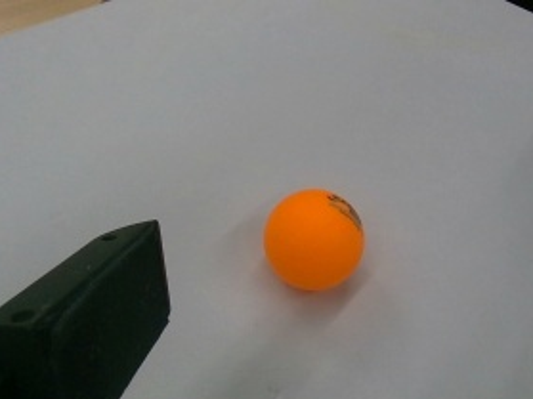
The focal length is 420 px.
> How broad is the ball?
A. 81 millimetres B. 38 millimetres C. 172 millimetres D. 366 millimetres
B.
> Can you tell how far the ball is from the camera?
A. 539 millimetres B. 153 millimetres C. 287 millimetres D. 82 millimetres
B.
